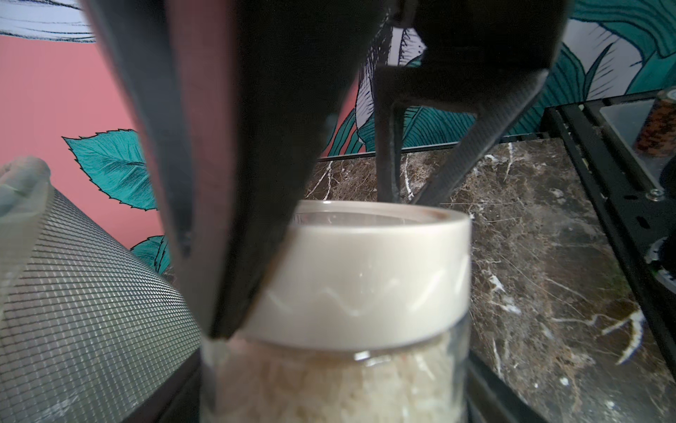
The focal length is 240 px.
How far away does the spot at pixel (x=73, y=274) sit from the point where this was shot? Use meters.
0.159 meters
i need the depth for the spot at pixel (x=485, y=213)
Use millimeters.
337 millimeters
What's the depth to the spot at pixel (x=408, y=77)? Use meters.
0.095 meters
